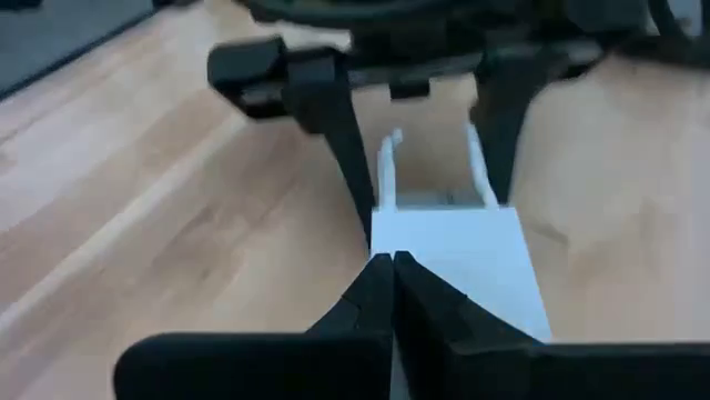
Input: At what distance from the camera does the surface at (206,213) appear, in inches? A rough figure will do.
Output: 8
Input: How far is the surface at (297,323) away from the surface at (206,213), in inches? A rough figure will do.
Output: 3
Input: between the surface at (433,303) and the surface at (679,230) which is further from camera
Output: surface at (679,230)
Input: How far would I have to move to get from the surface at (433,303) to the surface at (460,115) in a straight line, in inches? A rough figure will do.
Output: 7
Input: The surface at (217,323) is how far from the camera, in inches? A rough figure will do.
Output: 6
